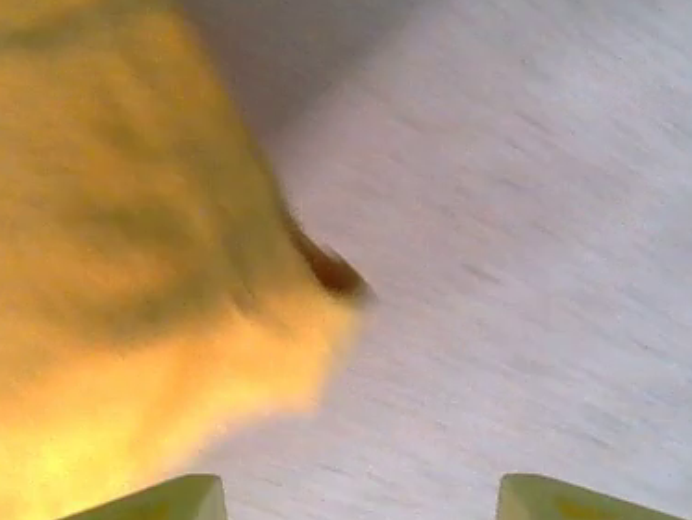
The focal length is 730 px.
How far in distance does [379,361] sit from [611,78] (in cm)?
14.2

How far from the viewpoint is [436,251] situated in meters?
0.284

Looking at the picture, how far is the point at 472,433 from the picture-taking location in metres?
0.285

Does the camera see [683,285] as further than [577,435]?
No

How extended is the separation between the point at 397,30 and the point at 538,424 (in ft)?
0.522

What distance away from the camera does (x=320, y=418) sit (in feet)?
1.063

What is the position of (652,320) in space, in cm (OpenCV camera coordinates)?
(10.3, 2.0, 24.4)

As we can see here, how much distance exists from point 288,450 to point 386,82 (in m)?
0.171

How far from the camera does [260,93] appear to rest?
1.050 ft

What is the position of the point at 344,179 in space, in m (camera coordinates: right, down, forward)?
(-0.001, -0.034, 0.302)

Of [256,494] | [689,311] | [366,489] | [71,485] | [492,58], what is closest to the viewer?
[71,485]

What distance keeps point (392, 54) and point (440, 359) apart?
0.398 feet

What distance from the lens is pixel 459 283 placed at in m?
0.280

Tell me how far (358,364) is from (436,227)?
0.070 meters

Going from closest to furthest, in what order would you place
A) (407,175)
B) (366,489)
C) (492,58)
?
(492,58) < (407,175) < (366,489)

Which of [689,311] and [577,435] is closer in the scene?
[689,311]

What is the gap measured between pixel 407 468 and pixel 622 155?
0.499 feet

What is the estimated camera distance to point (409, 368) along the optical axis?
297mm

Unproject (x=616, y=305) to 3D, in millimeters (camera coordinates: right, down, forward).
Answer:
(93, 16, 250)

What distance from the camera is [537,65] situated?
0.833ft

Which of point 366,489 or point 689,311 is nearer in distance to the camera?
point 689,311

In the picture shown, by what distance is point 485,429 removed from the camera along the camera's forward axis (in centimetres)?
28.2

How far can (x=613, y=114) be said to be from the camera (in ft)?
0.796
